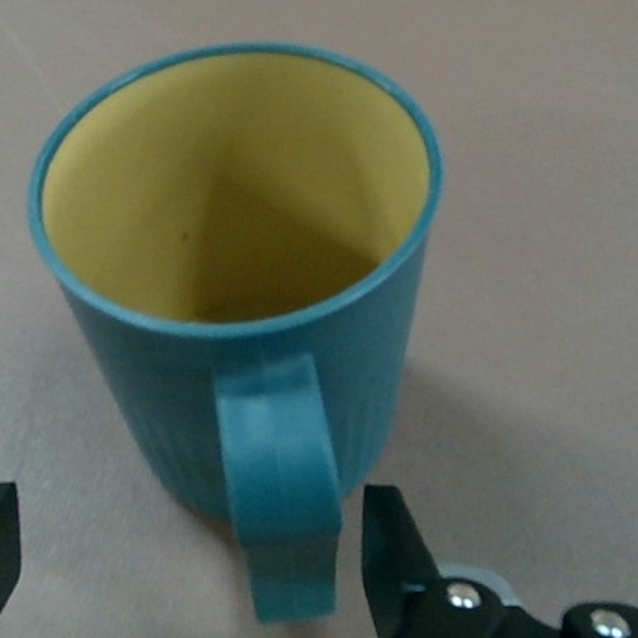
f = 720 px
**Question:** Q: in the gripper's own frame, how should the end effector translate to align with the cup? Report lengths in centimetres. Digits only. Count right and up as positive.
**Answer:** (1.0, 7.7)

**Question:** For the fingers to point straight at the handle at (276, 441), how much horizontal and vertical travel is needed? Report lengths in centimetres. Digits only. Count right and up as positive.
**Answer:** (1.7, 3.8)

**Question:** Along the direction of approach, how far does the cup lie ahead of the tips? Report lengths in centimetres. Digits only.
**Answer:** 4.8

